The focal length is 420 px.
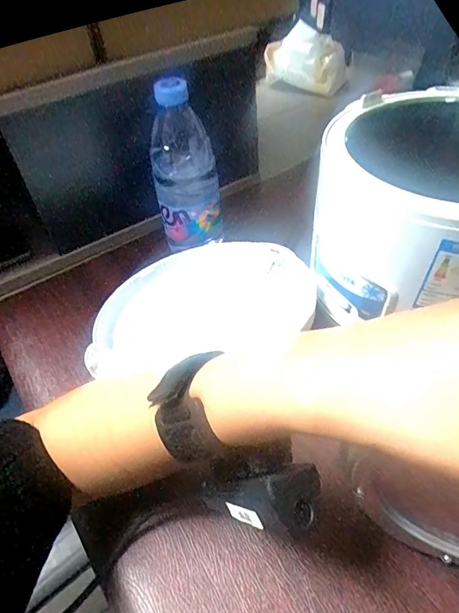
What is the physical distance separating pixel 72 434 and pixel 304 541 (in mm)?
180

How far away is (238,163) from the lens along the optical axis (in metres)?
0.575

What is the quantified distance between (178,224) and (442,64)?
0.647 meters

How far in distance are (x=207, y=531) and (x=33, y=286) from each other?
13.96 inches

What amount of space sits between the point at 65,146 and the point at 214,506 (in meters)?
0.439

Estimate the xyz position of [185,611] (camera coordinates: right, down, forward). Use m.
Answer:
(-0.029, 0.201, 0.277)

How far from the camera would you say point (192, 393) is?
203 millimetres

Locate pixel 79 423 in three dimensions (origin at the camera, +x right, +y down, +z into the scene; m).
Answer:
(-0.093, 0.072, 0.258)

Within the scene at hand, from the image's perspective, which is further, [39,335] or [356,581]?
[39,335]

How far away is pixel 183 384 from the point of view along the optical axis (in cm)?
21.0

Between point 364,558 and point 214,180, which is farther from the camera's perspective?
point 214,180

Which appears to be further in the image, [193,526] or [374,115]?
[374,115]

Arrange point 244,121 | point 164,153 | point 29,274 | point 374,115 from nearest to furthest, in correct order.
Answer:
point 374,115 → point 164,153 → point 29,274 → point 244,121

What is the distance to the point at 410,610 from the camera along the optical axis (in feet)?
0.884

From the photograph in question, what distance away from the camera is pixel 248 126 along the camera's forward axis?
22.09 inches

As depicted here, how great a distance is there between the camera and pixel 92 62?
44.9 centimetres

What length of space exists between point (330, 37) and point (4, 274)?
0.749 metres

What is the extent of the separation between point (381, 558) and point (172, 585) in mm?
145

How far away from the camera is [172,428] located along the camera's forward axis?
20.6 centimetres

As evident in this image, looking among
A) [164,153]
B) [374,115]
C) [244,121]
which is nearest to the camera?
[374,115]

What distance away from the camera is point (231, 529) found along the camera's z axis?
0.311 m

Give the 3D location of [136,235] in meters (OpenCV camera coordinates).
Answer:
(-0.125, -0.096, 0.567)

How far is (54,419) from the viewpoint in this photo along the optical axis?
0.268 m
